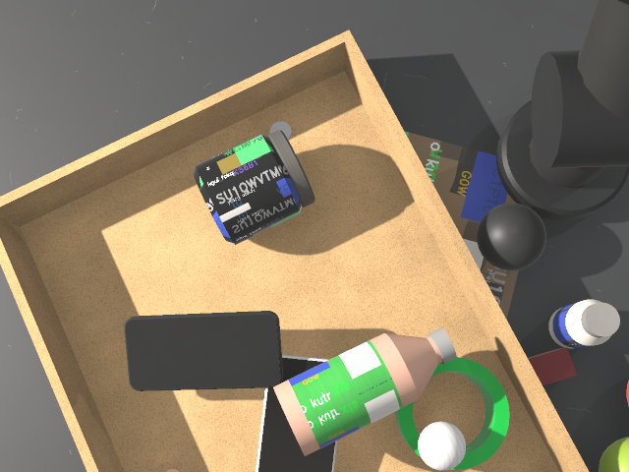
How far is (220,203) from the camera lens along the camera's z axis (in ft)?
2.374

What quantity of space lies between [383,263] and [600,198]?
0.223 meters

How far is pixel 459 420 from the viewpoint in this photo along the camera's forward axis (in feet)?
2.503

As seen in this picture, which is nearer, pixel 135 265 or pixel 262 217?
pixel 262 217

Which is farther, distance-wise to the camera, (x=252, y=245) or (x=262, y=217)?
(x=252, y=245)

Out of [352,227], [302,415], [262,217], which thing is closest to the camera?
[302,415]

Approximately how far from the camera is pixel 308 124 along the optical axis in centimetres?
82.4

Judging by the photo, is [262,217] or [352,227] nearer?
[262,217]

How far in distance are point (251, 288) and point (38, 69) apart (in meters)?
0.339

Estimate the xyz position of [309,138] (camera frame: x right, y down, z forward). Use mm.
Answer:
(-6, -104, 822)

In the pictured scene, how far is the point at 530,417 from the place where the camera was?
76.1cm

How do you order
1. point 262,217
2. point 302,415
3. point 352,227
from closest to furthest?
point 302,415, point 262,217, point 352,227

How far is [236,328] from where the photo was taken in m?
0.713

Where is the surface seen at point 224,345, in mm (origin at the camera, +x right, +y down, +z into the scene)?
(-83, 101, 716)

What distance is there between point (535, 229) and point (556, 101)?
0.497 ft

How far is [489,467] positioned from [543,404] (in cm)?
10.2

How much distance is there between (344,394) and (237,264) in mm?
204

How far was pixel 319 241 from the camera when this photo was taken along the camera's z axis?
801 mm

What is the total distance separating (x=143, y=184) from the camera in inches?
32.21

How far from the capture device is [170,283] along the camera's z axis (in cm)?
79.8

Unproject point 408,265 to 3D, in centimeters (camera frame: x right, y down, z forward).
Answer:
(9.6, 3.0, 79.3)

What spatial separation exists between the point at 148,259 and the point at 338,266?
0.645ft

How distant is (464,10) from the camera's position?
0.846 m
